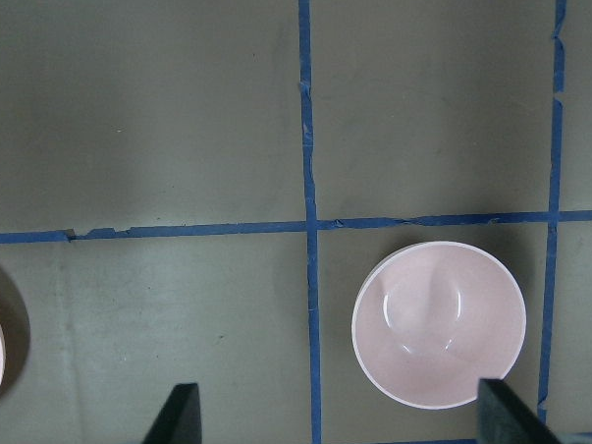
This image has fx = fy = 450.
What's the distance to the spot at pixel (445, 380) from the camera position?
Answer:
42.8 centimeters or so.
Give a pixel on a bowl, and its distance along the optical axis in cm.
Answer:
(439, 326), 45.3 centimeters
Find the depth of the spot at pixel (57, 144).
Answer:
The spot at pixel (57, 144) sits about 42.9 centimeters away.
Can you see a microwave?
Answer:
no
